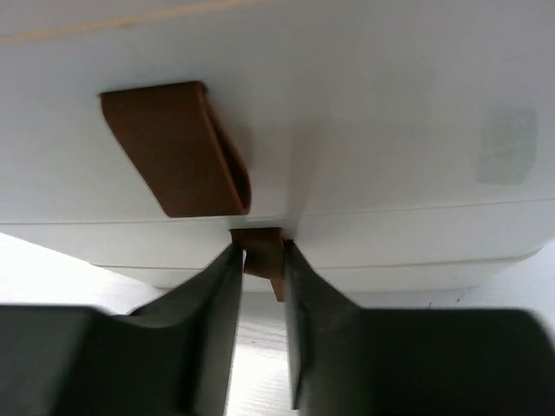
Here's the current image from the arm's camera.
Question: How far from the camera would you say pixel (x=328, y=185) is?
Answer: That's 10.6 centimeters.

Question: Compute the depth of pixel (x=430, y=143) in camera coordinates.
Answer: Its depth is about 8.6 centimeters.

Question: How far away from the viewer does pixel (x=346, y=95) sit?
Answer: I'd say 7.2 centimeters.

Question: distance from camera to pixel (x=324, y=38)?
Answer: It's 5.9 centimeters away.

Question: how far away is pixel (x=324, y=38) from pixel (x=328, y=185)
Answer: 5.2 centimeters or so.

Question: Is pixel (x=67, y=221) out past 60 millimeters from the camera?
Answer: yes

